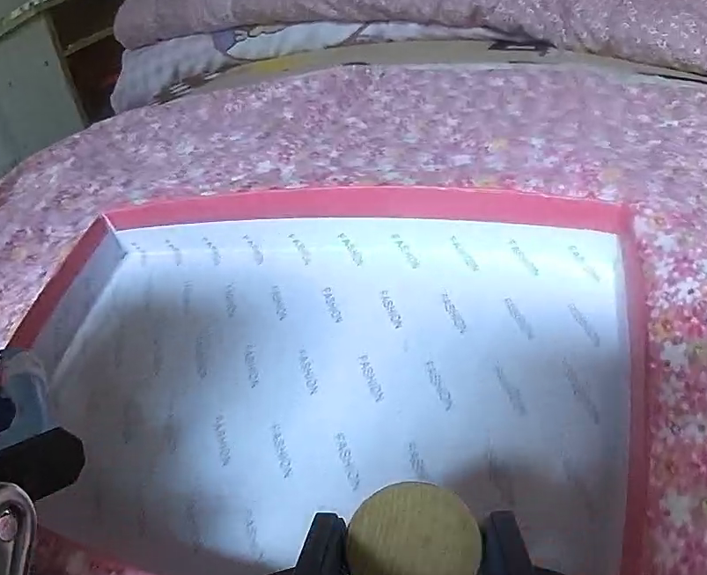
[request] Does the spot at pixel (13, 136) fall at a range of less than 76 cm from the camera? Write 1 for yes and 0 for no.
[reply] 0
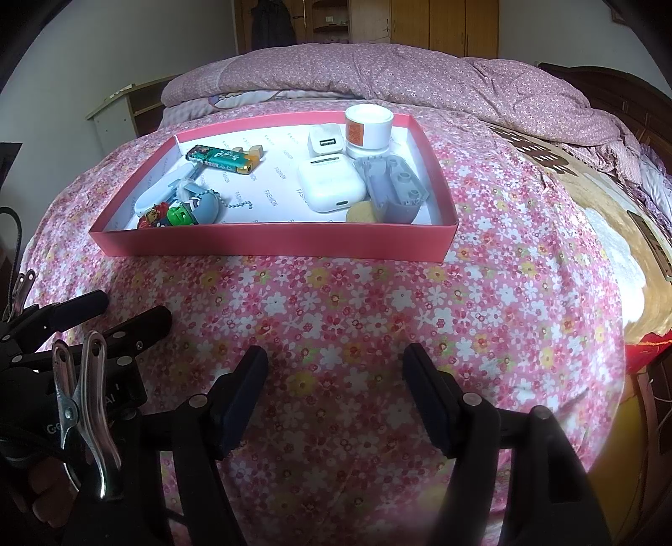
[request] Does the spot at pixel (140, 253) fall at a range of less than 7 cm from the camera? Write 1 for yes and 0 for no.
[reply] 0
